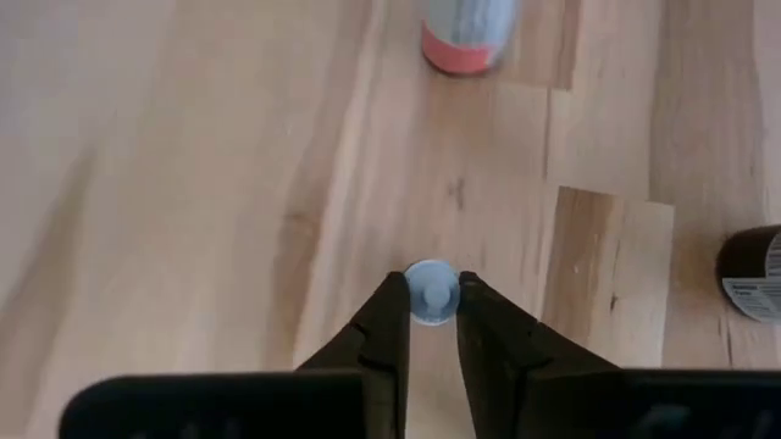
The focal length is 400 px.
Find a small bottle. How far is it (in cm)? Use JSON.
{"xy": [467, 24], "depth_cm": 12.9}
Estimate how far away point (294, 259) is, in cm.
15.3
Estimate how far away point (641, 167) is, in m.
0.152
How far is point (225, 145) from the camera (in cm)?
16.2
